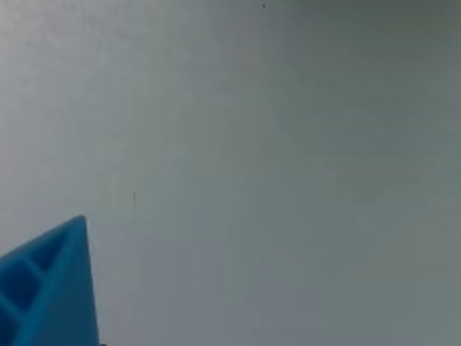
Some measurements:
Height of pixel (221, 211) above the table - 0 centimeters.
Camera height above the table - 37 centimeters.
